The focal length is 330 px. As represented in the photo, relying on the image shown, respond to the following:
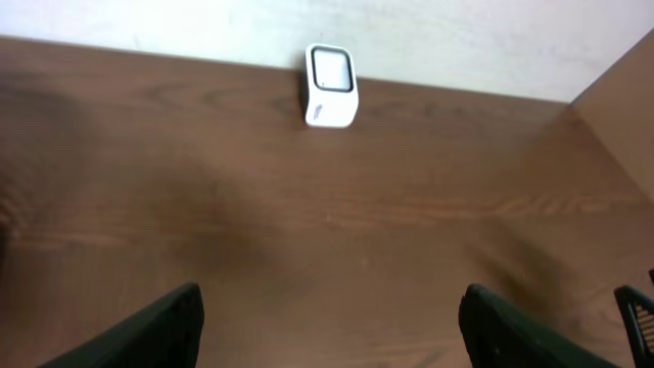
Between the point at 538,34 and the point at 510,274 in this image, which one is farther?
the point at 538,34

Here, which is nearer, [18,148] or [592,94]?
[18,148]

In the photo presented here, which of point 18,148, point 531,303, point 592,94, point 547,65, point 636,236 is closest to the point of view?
point 18,148

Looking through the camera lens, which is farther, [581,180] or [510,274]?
[581,180]

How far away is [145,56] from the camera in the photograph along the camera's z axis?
0.552m

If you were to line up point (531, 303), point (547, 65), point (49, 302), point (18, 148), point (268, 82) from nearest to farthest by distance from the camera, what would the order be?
point (49, 302) < point (18, 148) < point (531, 303) < point (268, 82) < point (547, 65)

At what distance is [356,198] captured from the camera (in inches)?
20.57

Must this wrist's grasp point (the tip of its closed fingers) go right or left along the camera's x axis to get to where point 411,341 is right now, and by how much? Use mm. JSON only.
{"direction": "right", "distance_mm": 105}

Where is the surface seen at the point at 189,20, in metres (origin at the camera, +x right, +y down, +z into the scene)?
(-0.227, -0.265, 0.534)

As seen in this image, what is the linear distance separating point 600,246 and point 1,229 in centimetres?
93.0

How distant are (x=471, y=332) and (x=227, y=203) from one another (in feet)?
1.320

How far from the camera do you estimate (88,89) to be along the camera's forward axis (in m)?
0.483

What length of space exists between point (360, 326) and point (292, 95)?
1.343 feet

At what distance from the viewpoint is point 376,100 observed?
26.78 inches

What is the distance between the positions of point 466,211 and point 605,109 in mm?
643

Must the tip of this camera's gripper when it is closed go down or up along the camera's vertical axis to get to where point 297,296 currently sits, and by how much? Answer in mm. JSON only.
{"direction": "down", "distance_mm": 105}

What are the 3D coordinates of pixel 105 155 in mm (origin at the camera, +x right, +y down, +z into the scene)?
(-296, -38, 435)

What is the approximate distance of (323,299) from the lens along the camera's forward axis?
41.8 cm

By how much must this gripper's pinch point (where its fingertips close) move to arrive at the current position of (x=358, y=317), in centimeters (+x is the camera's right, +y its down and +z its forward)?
(3.7, 13.4, 32.3)

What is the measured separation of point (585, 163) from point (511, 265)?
45.4cm

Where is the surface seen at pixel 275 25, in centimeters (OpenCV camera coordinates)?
(-9.4, -27.6, 57.3)

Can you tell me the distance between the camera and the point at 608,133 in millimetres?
883

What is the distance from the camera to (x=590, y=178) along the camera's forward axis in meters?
0.772

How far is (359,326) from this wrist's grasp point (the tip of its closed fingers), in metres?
0.350

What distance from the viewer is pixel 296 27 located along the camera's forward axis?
58.5cm

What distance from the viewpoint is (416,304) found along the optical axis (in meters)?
0.453

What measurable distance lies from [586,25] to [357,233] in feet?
2.355
